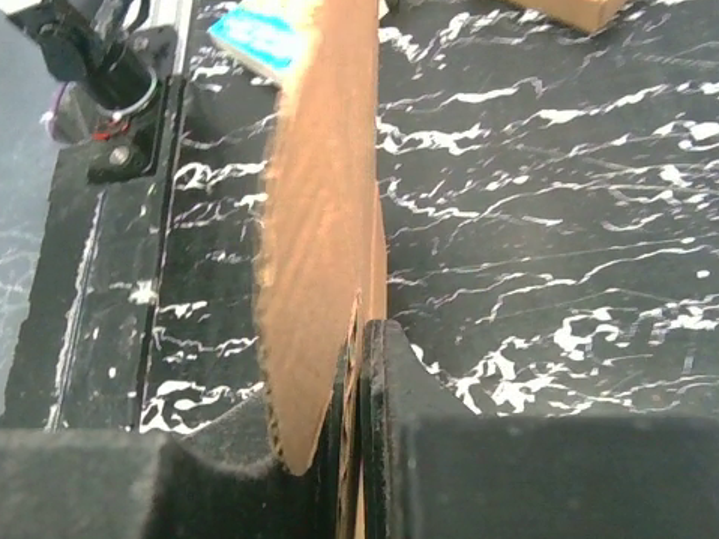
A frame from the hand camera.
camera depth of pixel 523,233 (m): 0.435
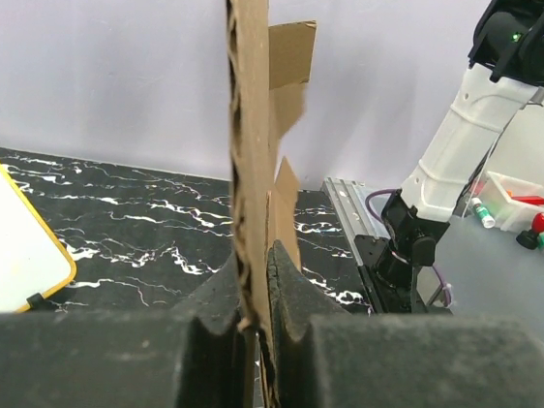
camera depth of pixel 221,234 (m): 0.607
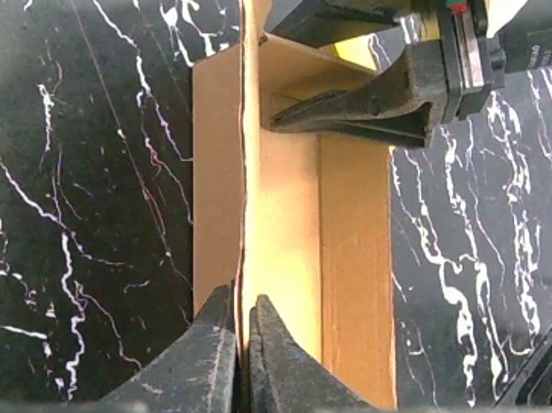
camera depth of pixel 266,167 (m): 0.319
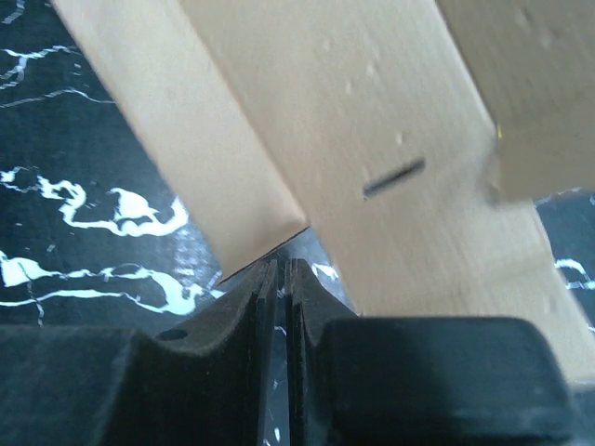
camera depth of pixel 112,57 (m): 0.171
